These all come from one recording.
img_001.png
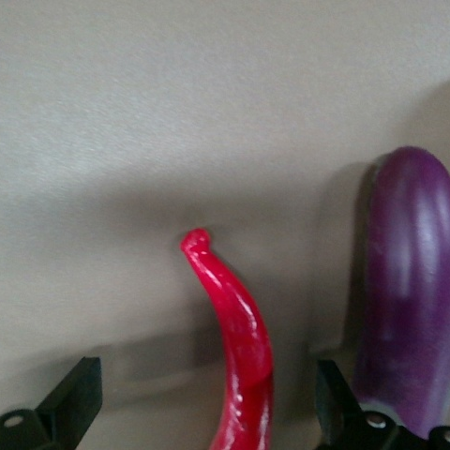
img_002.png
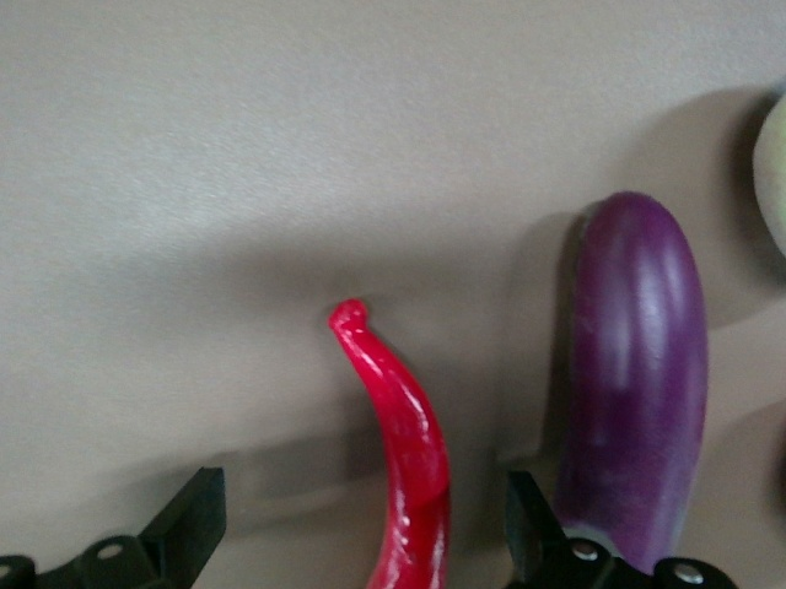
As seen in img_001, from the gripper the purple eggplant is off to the right.
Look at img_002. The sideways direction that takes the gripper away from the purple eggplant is left.
